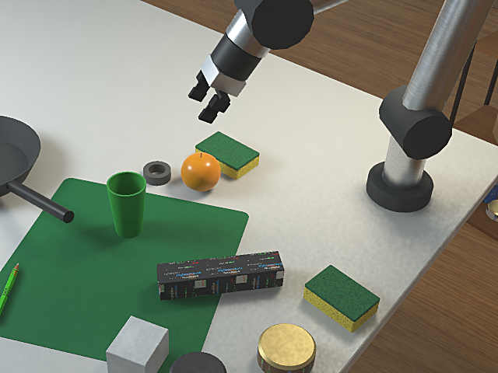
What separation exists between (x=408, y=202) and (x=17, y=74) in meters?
0.910

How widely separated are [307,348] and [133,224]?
0.375m

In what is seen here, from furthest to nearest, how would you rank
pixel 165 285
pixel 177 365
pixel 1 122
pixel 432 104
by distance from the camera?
pixel 1 122 → pixel 432 104 → pixel 165 285 → pixel 177 365

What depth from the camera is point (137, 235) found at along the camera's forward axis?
1.290m

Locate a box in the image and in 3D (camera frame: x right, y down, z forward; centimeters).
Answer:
(138, 348), at (-15.3, 22.4, 103.8)

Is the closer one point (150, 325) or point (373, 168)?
point (150, 325)

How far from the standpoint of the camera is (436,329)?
212.0 centimetres

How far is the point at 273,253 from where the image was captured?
122.1 centimetres

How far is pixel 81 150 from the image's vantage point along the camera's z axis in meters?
1.473

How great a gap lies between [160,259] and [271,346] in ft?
0.885

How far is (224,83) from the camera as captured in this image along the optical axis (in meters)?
1.127

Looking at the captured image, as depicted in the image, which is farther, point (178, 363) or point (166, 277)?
point (166, 277)

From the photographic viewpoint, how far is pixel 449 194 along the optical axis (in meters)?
1.433

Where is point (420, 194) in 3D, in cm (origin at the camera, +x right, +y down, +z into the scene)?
(31.3, 1.5, 137.2)

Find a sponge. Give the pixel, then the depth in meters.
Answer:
(229, 155), 1.441 meters

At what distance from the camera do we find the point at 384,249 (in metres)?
1.305

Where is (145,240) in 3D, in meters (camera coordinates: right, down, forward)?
(-0.178, 0.093, 1.285)

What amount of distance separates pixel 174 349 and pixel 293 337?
0.580 feet

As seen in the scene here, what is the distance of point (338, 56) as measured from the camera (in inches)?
130.16
